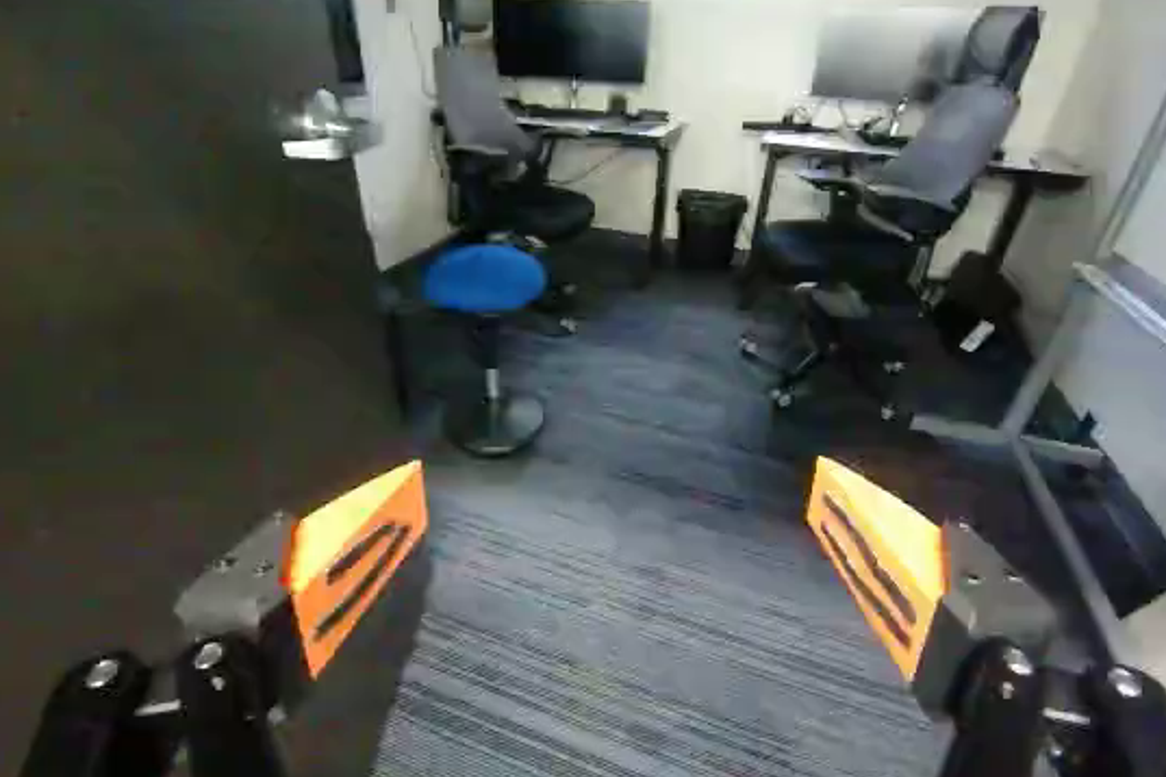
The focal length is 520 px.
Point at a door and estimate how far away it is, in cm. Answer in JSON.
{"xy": [87, 357], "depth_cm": 36.5}
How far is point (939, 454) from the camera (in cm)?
166.6
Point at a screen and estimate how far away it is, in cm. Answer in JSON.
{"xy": [569, 37], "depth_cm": 257.6}
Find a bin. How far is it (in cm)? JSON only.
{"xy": [711, 224], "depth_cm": 275.9}
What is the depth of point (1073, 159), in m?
2.074
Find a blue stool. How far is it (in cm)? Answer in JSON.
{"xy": [483, 278], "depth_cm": 134.6}
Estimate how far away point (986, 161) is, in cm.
149.0
